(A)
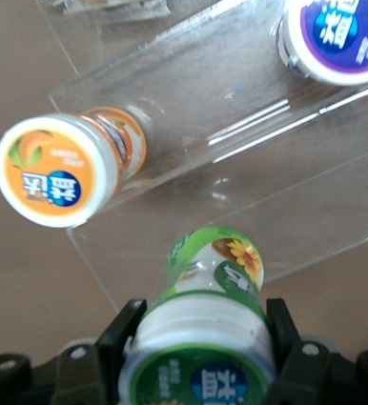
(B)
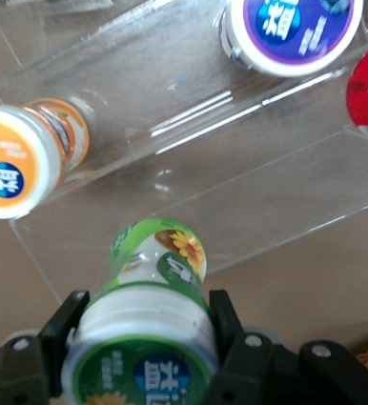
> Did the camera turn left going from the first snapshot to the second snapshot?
no
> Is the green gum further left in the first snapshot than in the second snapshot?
no
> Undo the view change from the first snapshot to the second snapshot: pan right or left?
left
